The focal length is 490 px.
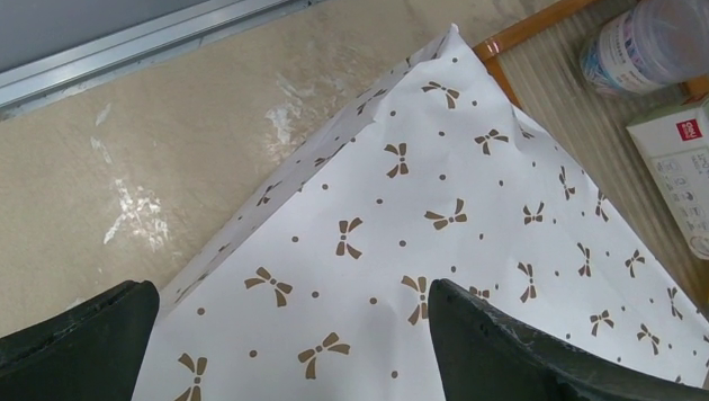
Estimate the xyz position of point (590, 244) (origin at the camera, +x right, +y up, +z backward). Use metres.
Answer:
(0.118, -0.023, -0.254)

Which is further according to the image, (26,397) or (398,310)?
(398,310)

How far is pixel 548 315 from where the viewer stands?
0.735 ft

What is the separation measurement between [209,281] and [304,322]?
37 millimetres

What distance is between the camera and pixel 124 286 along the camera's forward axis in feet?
0.414

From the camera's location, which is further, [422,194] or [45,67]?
[45,67]

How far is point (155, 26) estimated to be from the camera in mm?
293

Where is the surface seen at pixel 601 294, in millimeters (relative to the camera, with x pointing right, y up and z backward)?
(120, -46, -245)

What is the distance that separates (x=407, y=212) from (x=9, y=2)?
226 mm

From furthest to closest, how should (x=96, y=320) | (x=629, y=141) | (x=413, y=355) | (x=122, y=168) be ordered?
(x=629, y=141)
(x=122, y=168)
(x=413, y=355)
(x=96, y=320)

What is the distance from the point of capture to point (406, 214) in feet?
0.648

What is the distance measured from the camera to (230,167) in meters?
0.278

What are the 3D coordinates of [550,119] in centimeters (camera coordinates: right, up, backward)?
(13.9, 5.7, -36.0)

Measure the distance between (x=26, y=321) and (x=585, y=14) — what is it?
42.1cm

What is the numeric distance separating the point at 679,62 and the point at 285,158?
0.811 ft

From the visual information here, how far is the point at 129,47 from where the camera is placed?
28.6 cm

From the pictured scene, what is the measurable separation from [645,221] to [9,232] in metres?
0.418

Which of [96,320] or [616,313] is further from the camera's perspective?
[616,313]

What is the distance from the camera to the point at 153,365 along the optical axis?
15.5 centimetres

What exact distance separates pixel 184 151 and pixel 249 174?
39mm

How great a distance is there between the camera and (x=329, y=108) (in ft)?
1.001

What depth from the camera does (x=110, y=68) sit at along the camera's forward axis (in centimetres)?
28.1

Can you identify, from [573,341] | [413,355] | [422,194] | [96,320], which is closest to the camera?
[96,320]
